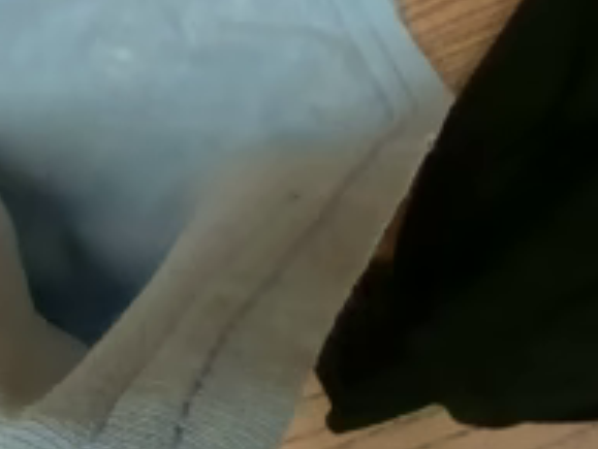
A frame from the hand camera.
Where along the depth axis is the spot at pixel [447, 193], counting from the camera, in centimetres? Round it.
I'd say 31 cm.
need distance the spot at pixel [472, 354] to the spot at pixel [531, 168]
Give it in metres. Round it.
~0.05 m
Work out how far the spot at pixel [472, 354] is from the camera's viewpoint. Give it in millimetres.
It's 291 mm away.
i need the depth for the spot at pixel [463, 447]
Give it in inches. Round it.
It's roughly 13 in from the lens.
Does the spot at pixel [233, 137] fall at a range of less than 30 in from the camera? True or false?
True.
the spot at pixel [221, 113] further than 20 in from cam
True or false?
False.
